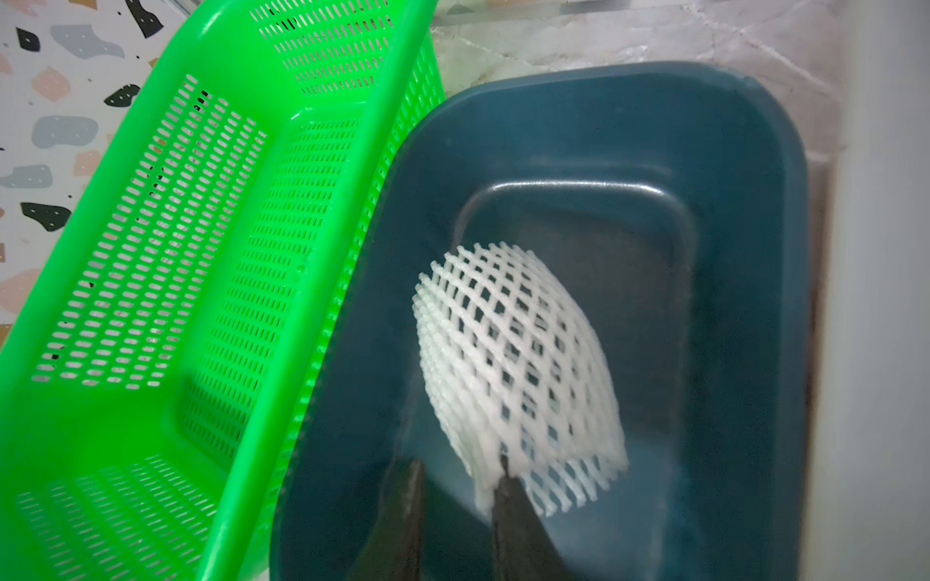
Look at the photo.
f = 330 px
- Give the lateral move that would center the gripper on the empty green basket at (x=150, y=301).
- Left by 25.6cm.
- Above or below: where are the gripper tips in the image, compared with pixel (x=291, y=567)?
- Above.
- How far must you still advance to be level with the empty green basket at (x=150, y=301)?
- Approx. 17.1cm.
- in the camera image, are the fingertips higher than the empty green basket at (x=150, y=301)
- No.
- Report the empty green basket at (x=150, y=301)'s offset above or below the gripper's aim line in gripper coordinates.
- Down by 4.1cm.
